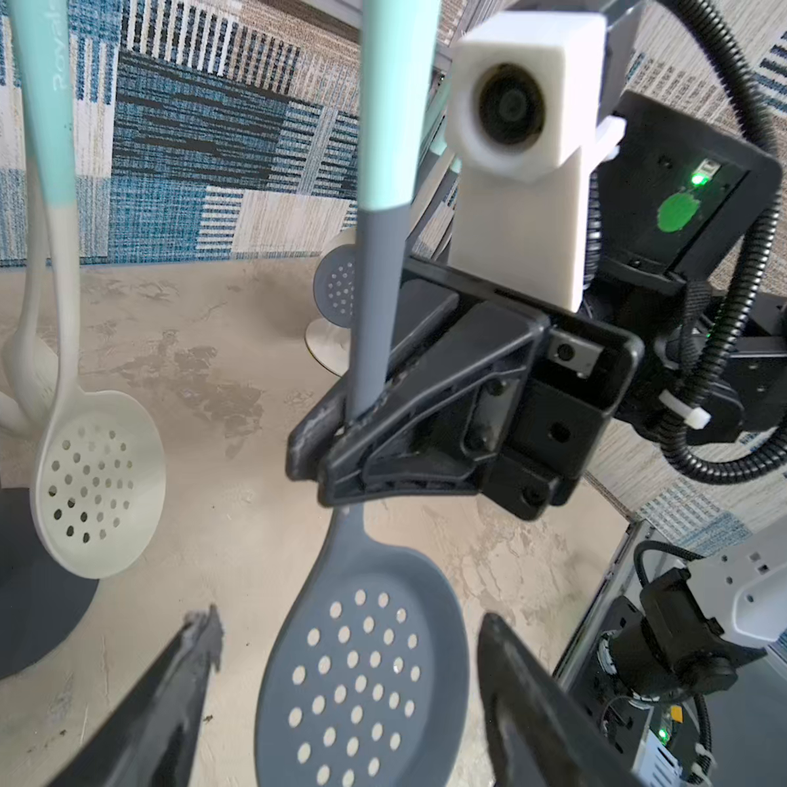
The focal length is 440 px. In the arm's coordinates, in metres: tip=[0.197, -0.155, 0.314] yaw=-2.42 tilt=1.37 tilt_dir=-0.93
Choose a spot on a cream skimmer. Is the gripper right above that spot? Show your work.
Cream skimmer: at (96, 477)
Spot straight below the gripper: (274, 715)
Error right in the image ≈ -0.099 m
Error up in the image ≈ 0.130 m
Image right, in the arm's axes = (cos(yaw), sin(yaw)) = (cos(-2.42), sin(-2.42)) = (-0.751, -0.661)
Image up, in the arm's axes = (-sin(yaw), cos(yaw)) = (0.661, -0.751)
Move = error right × image right + error up × image up = -0.099 × (-0.751, -0.661) + 0.130 × (0.661, -0.751) = (0.160, -0.032) m
New position = tip + move = (0.197, -0.155) + (0.160, -0.032) = (0.357, -0.187) m
Distance to move = √(0.160² + (-0.032)²) = 0.163 m
Lined up (within 0.02 m)? 0.163 ≥ 0.02, so no
